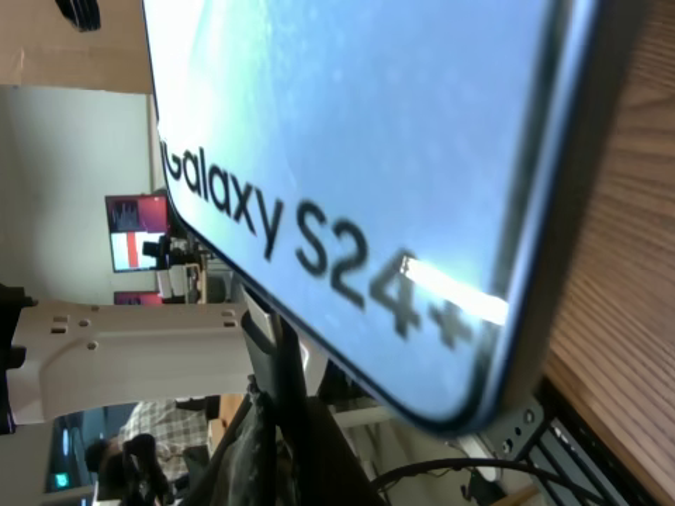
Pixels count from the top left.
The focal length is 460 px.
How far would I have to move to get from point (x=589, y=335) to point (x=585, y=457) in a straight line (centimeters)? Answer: 8.1 cm
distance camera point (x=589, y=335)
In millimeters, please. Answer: 320 mm
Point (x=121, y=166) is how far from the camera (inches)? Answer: 132.8 in
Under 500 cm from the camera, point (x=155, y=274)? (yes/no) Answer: yes
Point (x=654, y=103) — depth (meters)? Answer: 0.275 m
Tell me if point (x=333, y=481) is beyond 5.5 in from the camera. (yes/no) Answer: no
